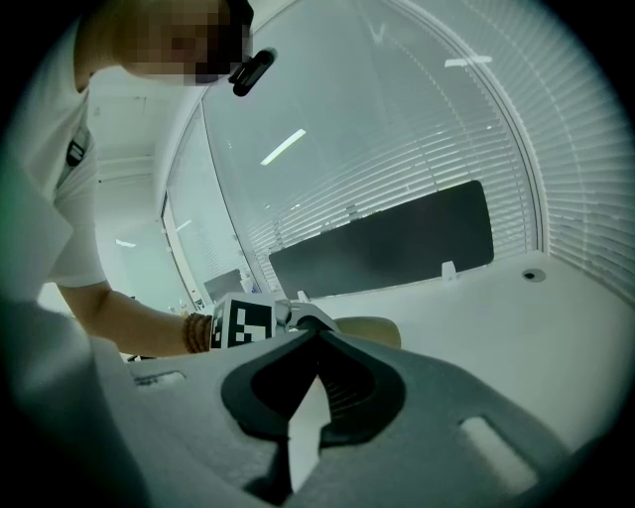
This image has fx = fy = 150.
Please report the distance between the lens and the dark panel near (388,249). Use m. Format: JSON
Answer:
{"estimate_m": 0.421}
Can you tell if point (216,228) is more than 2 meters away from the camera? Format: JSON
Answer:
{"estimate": false}
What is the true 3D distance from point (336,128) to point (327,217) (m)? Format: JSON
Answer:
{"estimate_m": 0.306}
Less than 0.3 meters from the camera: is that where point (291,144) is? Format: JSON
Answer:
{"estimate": false}
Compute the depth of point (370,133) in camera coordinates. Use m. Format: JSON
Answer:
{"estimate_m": 0.370}
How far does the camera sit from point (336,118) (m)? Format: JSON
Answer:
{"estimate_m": 0.394}
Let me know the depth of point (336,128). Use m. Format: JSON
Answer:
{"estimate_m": 0.407}
